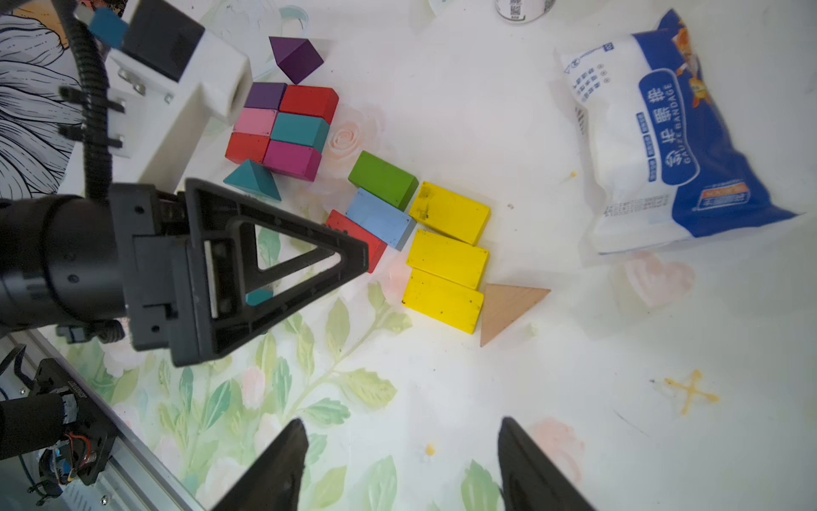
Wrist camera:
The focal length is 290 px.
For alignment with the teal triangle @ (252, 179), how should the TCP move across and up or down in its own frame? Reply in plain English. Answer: Move 155 millimetres to the left and 31 millimetres up.
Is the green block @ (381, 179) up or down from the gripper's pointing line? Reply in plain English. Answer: In the gripper frame, pointing straight at the green block @ (381, 179) requires the gripper to move up.
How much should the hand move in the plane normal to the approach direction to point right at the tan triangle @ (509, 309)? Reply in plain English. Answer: The sideways and vertical offset from the gripper's axis to the tan triangle @ (509, 309) is 71 millimetres to the right and 22 millimetres down.
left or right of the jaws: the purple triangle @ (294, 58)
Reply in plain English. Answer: Pretty sure it's left.
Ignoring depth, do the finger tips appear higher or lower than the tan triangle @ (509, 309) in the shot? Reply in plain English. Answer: The finger tips are lower in the shot.
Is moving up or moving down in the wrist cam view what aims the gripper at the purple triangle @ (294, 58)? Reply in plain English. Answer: Should be up.
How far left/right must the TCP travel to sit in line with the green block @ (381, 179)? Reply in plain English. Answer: Close to 19 millimetres to the left.
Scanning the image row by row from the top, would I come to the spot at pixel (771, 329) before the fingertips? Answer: Yes.
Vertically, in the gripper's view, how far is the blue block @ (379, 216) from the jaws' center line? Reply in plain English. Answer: Looks like 12 millimetres up.
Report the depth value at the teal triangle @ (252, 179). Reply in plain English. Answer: About 293 millimetres.
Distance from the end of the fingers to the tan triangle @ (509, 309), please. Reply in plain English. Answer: It's 123 millimetres.
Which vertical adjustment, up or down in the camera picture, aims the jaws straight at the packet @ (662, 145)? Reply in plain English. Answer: Looks like up.
